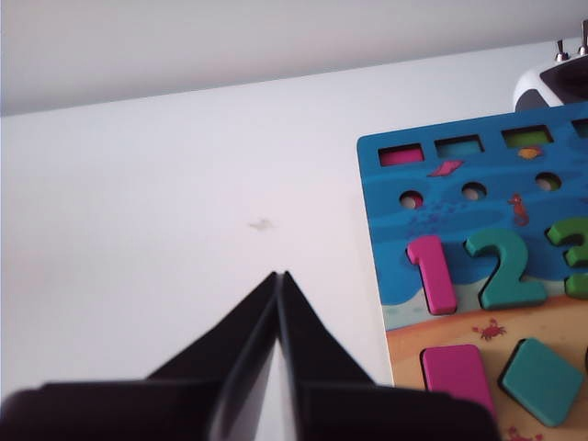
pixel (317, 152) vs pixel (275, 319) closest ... Pixel (275, 319).
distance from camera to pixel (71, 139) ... 17.9 in.
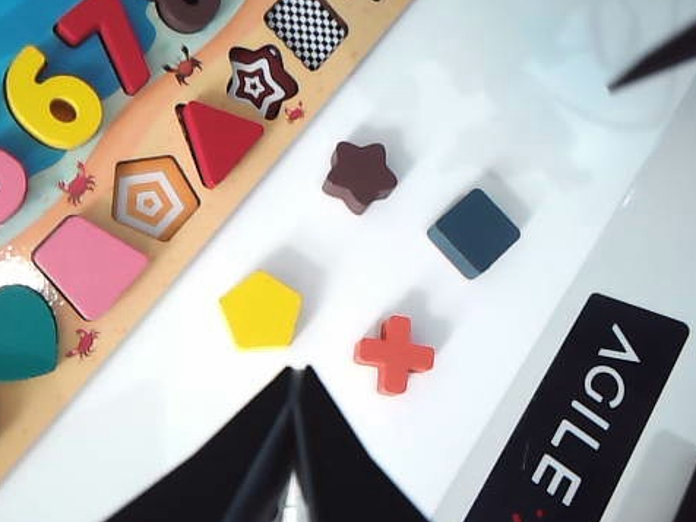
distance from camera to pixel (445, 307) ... 12.4 in.
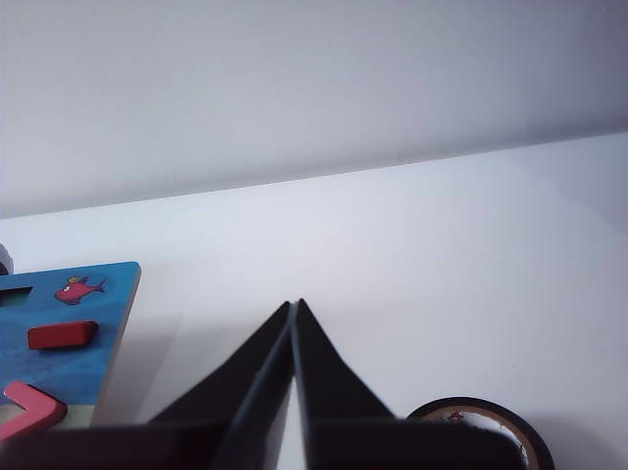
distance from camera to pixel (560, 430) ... 8.2 in.
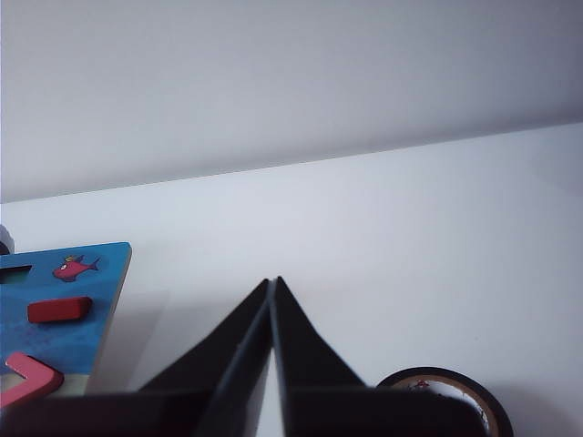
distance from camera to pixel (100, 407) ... 2.4 in.
